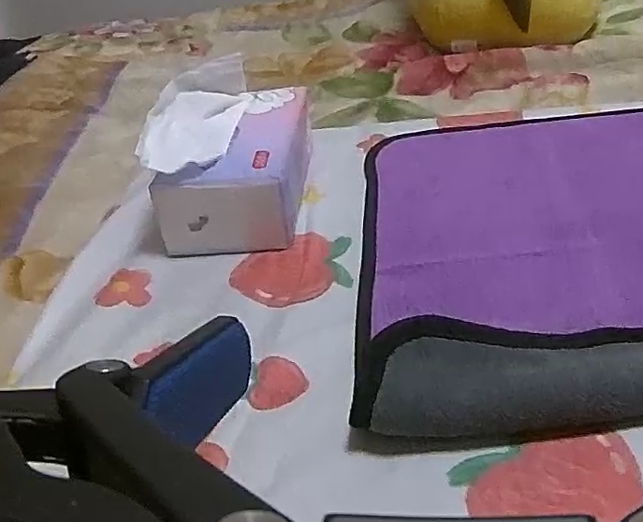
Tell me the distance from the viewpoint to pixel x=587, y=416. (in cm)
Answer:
It's roughly 29.2 cm from the lens.
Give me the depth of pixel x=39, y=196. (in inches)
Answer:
23.4 in.
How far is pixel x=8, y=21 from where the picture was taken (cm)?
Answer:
About 180.3 cm from the camera.
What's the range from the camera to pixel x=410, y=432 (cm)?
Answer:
30.2 cm.
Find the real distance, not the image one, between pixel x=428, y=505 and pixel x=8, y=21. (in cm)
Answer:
approx 196.1 cm
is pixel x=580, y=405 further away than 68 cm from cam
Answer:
No
